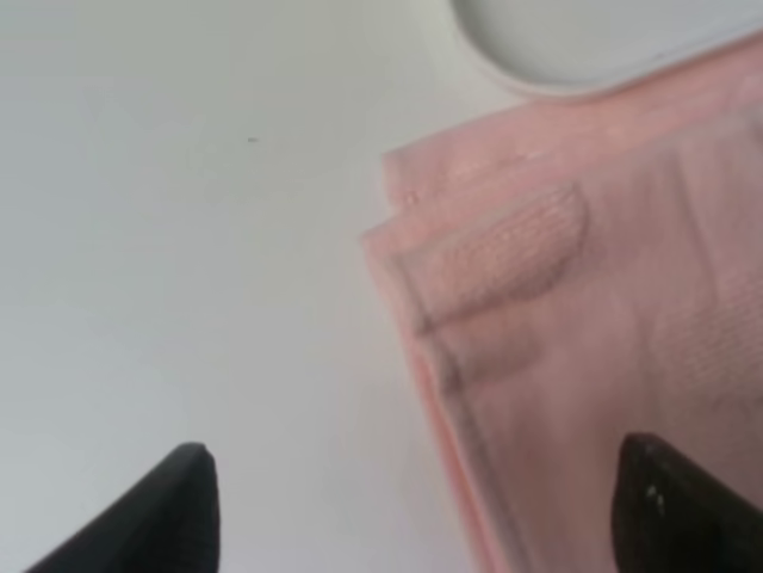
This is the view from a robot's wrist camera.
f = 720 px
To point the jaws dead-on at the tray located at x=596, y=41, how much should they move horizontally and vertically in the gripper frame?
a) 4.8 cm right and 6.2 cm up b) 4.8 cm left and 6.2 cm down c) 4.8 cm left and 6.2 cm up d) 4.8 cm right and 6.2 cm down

a)

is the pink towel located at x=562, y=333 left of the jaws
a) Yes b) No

b)

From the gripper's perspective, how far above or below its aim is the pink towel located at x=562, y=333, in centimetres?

0.2 cm up

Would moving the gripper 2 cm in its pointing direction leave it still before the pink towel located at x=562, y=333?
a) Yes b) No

a)

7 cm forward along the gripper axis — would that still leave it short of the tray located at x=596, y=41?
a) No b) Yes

b)

